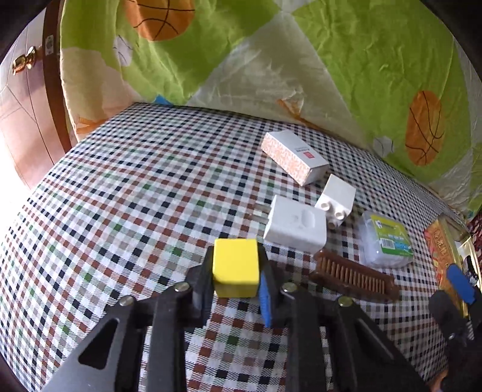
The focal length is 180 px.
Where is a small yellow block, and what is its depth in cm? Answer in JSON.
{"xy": [235, 259], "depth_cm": 10.0}
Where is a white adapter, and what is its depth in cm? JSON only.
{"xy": [297, 225], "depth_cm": 13.1}
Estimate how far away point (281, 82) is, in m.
0.23
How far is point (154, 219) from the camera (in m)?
0.14
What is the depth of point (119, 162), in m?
0.18
